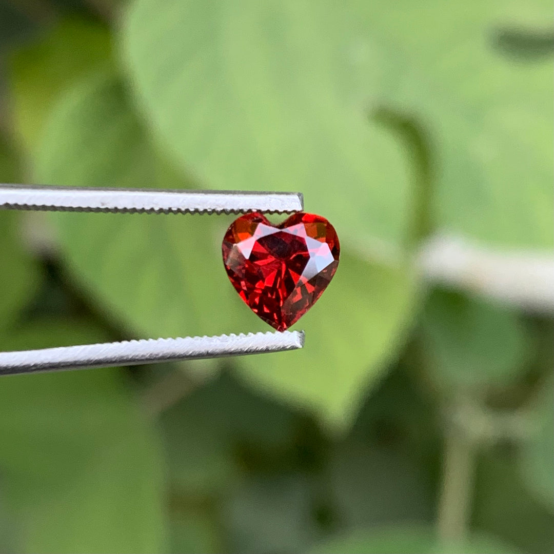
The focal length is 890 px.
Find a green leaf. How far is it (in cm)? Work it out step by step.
Position in the image: (192, 268)
Edge pixels: (40, 148), (372, 378)
Size in pixels = √((372 - 40)² + (378 - 148)²) = 404 px
Real size ≈ 5.5 cm
Distance from the camera = focal length · real size / size in pixels = 890 · 5.5 / 404 = 12.1 cm
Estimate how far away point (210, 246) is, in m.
0.125
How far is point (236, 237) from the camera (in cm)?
8.1
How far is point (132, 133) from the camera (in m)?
0.123
